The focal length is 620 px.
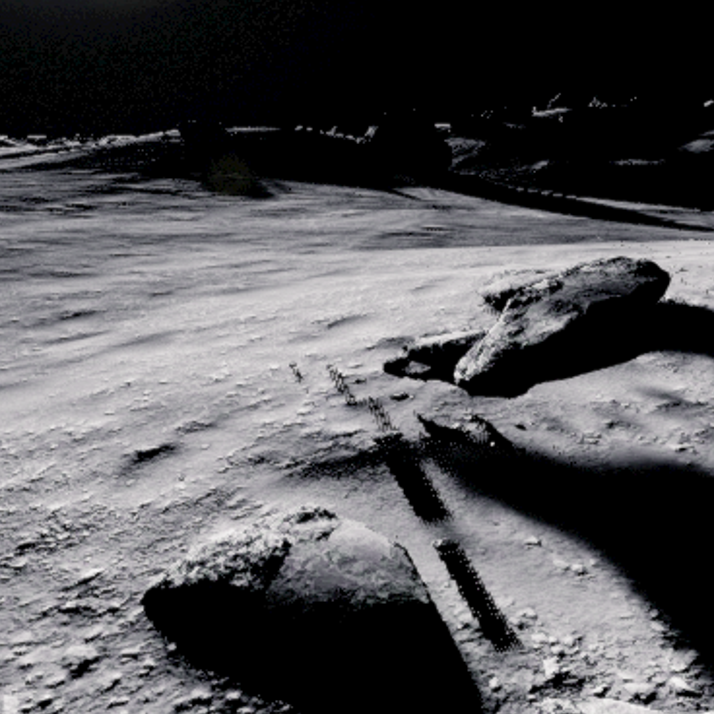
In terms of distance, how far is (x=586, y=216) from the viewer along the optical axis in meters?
21.3

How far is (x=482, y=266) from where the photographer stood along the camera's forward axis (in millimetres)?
9403

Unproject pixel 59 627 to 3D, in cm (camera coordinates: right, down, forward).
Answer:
(-116, 104, 240)

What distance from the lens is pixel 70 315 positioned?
8.05m

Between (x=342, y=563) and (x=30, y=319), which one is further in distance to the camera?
(x=30, y=319)

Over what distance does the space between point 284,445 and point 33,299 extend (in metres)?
7.07

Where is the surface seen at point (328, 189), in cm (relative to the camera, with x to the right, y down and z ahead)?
(-112, -641, 2302)

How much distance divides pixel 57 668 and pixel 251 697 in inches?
29.1

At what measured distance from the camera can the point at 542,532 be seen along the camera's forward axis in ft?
8.90

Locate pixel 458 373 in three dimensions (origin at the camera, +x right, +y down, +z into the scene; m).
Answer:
(0.49, 0.07, 3.28)

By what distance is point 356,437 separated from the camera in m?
3.66

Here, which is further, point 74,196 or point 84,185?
point 84,185

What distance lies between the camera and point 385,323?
580cm

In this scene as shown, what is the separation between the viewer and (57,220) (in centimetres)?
1618

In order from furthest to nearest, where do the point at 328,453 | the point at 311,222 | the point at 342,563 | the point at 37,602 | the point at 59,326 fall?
the point at 311,222
the point at 59,326
the point at 328,453
the point at 37,602
the point at 342,563

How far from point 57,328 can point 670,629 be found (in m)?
7.22

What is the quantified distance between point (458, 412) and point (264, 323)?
10.4 ft

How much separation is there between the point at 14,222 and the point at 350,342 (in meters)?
14.4

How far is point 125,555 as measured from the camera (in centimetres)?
280

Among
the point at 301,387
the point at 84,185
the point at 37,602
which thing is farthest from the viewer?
the point at 84,185

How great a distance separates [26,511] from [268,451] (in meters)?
1.34

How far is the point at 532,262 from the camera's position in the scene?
940cm
